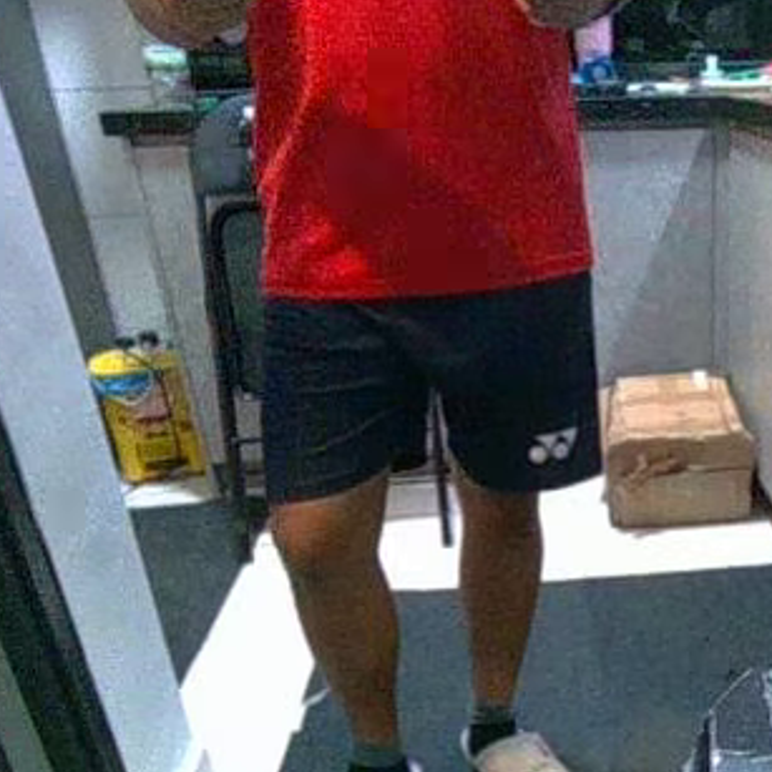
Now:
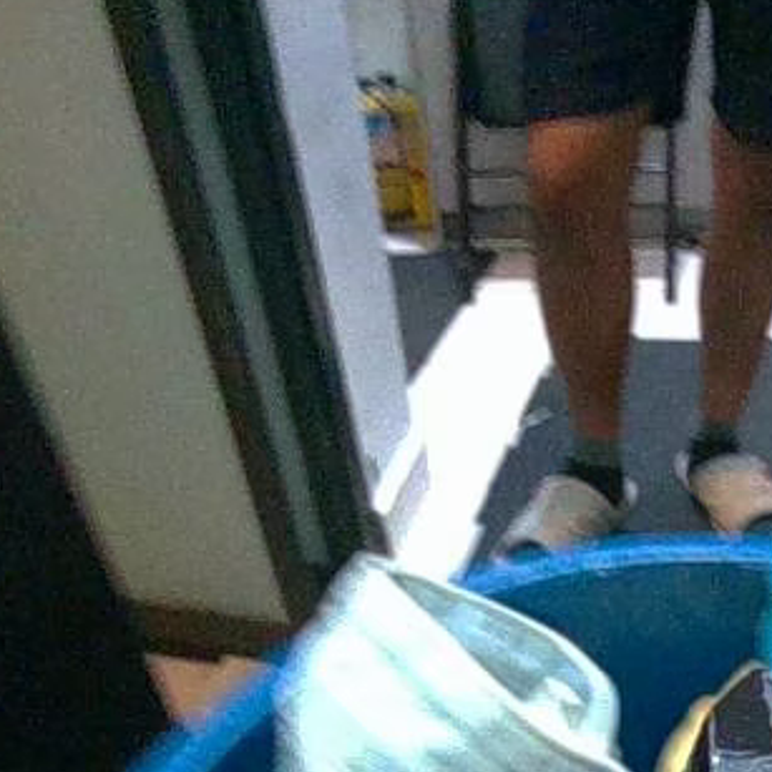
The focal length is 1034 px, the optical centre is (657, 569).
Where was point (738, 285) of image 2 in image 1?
[495, 594]
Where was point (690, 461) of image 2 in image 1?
[470, 739]
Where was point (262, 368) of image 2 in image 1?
[23, 750]
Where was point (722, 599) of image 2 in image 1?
out of view
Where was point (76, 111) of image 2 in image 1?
out of view
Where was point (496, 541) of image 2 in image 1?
out of view
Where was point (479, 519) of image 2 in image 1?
out of view
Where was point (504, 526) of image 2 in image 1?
out of view
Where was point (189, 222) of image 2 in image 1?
out of view
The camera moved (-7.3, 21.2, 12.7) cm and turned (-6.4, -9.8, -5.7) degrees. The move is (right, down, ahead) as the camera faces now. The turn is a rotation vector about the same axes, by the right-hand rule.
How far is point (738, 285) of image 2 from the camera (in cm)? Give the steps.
In image 1: (495, 594)
Lens distortion: small
Without the rotation = (495, 594) rotated by (6.4, 9.8, 5.7) degrees = (677, 471)
Disparity in y = 471 - 285 = 186 px
Pixels from centre = 471 - 569 = -98 px
Depth = (focal length * move down - pixels from centre * move ahead) / disparity = (1034 * 21.2 - (-98) * 12.7) / 186 = (21920.8 - (-1244.6)) / 186 = 23165.4 / 186 = 124.5 cm
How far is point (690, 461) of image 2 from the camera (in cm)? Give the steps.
In image 1: (470, 739)
Lens distortion: small
Without the rotation = (470, 739) rotated by (6.4, 9.8, 5.7) degrees = (640, 610)
Disparity in y = 610 - 461 = 149 px
Pixels from centre = 610 - 569 = 41 px
Depth = (focal length * move down - pixels from centre * move ahead) / disparity = (1034 * 21.2 - 41 * 12.7) / 149 = (21920.8 - 520.7) / 149 = 21400.1 / 149 = 143.6 cm
